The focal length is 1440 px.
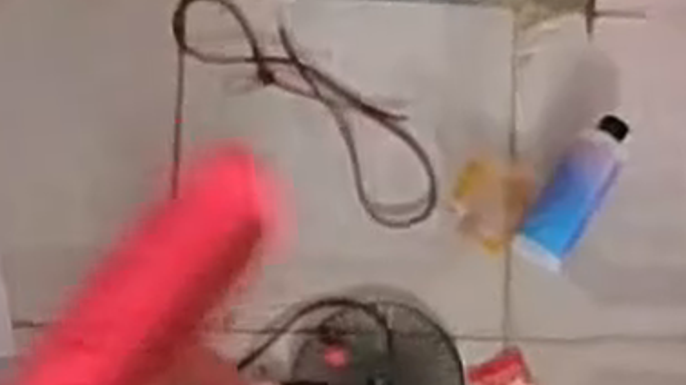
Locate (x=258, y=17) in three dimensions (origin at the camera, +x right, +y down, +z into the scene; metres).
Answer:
(-0.073, -0.152, 1.248)

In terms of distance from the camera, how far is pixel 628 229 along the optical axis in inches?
50.69

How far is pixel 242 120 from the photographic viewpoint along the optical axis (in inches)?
49.17

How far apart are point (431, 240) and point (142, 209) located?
25.4cm

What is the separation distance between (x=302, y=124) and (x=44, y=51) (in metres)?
0.229

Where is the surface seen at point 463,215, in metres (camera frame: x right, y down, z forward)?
(0.106, 0.020, 1.273)

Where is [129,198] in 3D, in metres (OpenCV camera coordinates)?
(-0.184, 0.005, 1.236)

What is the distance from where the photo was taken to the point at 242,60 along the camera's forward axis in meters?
1.249

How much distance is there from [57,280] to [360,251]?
264mm

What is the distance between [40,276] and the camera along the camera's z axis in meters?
1.215

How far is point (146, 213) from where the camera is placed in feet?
4.061

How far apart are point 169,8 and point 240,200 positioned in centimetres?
17.6

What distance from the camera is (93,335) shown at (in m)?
1.213

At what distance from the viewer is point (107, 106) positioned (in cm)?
122.9

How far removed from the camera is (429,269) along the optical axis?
49.97 inches

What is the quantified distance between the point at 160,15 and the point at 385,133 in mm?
221

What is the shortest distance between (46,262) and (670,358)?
1.840ft

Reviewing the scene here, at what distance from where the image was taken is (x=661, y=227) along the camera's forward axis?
1293mm
